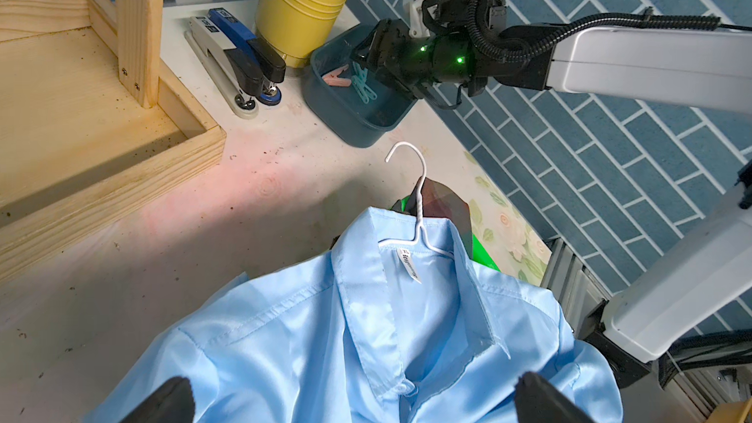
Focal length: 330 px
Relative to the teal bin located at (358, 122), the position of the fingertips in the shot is lower.
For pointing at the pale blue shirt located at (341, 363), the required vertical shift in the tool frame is down.
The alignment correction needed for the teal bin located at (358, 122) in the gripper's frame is 0.8 centimetres to the right and 5.2 centimetres down.
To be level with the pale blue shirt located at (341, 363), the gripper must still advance 8.6 centimetres.
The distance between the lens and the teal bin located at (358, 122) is 49.2 centimetres.
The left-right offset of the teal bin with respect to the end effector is 0.8 centimetres to the right.
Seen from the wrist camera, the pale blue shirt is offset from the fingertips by 0.7 centimetres to the left.
